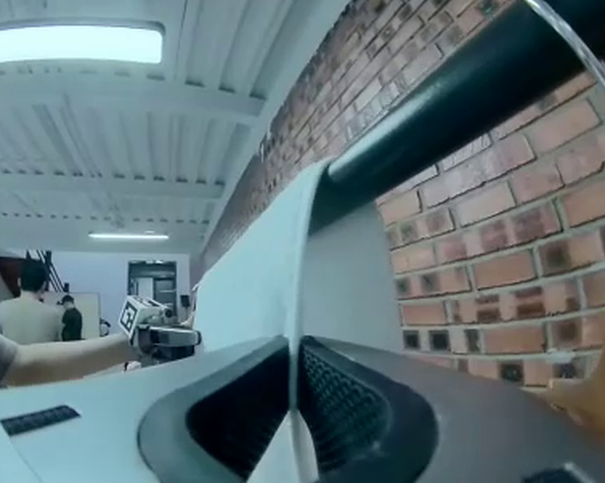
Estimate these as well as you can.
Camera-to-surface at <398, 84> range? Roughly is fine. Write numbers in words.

Twenty-one inches.

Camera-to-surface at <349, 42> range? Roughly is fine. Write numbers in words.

Twenty-seven inches.

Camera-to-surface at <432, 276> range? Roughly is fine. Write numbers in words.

Nineteen inches.

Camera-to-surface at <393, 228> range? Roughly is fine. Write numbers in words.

Twenty-three inches.

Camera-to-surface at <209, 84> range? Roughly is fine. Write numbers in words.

Fifty-six inches.

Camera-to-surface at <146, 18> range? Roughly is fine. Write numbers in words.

Thirty-three inches.

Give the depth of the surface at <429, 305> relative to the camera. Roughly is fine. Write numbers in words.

Nineteen inches.

